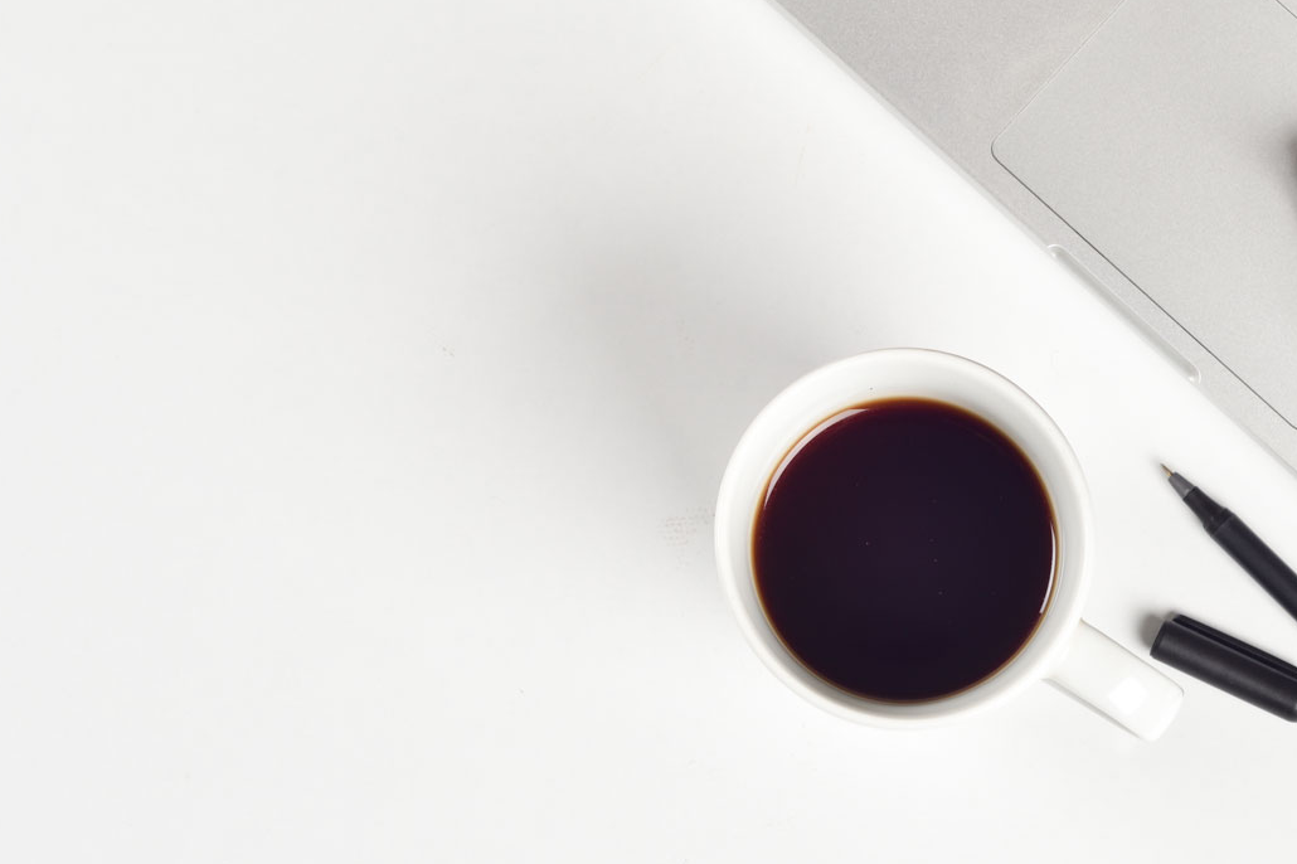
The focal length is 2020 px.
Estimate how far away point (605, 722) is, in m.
0.51
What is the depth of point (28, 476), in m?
0.52
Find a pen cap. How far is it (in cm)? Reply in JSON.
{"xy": [1233, 665], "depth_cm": 50.1}
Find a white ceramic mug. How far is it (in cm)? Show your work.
Location: (1067, 496)
Edges: (759, 411), (1167, 718)
Size in the image = √((1167 - 759)² + (718 - 411)²) = 511 px
Physical size ≈ 11.7 cm
Depth = focal length · physical size / size in the image = 2020 · 11.7 / 511 = 46.3 cm
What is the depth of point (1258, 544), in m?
0.51
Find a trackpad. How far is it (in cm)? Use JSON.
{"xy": [1225, 169], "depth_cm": 49.7}
